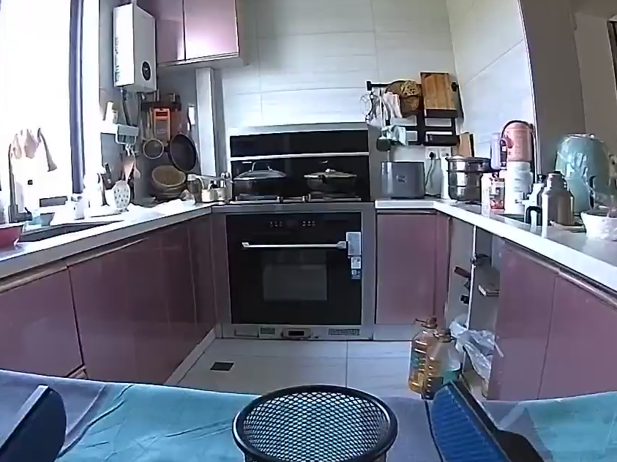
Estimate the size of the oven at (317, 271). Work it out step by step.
Actual size ~ 83.2 cm
Opposite edges: (228, 271), (374, 271)
Apparent size = 374 - 228 = 146 px
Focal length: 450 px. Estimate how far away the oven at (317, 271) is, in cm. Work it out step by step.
Distance from the camera = focal length * actual size / apparent size = 450 * 83.2 / 146 = 256.4 cm
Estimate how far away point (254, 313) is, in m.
2.65
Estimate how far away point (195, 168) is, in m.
3.07
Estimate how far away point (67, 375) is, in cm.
119.6
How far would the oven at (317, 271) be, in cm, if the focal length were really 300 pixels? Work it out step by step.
Distance from the camera = focal length * actual size / apparent size = 300 * 83.2 / 146 = 171.0 cm
